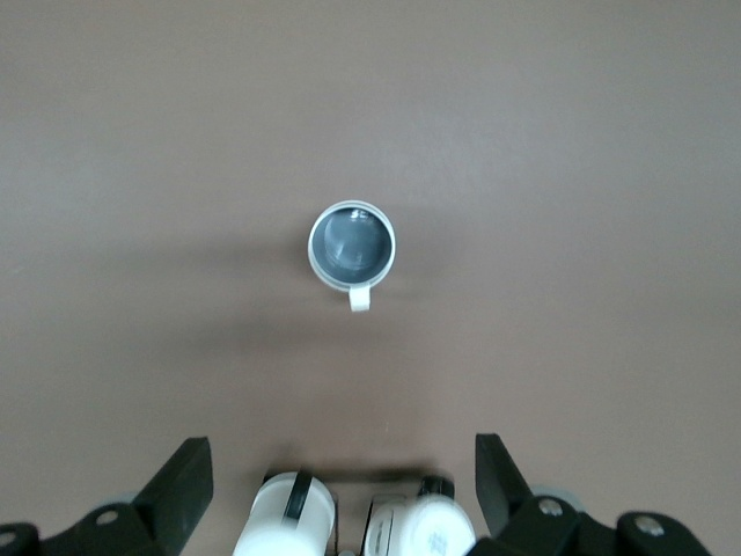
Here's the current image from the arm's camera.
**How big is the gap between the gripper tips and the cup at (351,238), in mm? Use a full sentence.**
The cup at (351,238) sits 349 mm from the gripper's fingertips.

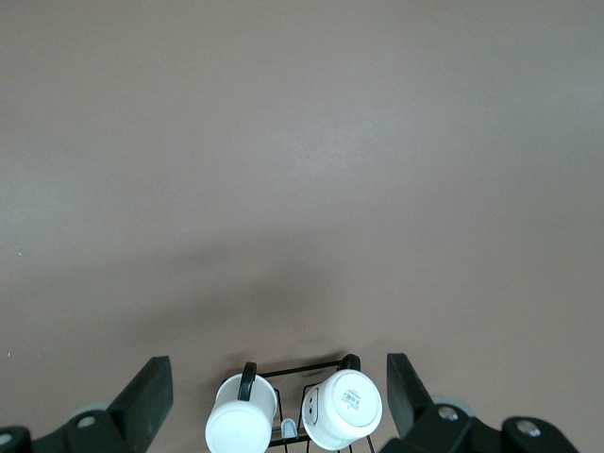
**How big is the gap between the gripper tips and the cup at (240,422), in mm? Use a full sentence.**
The cup at (240,422) sits 372 mm from the gripper's fingertips.

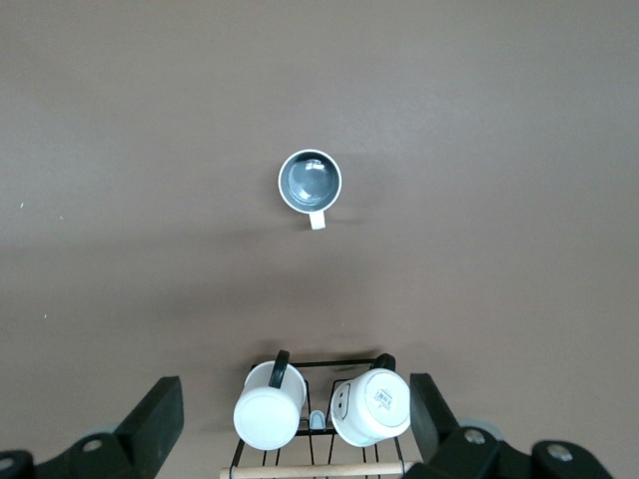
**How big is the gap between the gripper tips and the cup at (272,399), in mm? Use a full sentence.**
The cup at (272,399) sits 371 mm from the gripper's fingertips.

